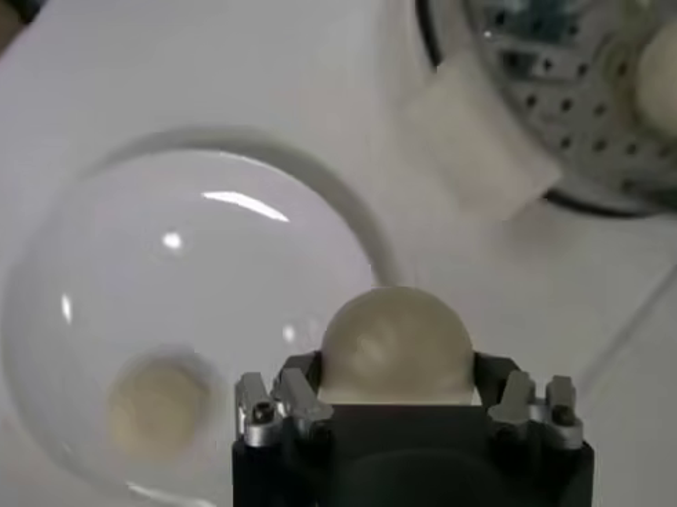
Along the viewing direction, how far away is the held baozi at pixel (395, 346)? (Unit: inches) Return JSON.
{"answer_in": 8.2}
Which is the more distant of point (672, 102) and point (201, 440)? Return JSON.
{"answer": "point (201, 440)"}
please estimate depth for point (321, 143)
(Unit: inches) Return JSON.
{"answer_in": 16.7}
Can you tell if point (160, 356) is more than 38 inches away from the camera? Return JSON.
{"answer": false}
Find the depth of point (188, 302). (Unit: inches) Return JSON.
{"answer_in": 17.1}
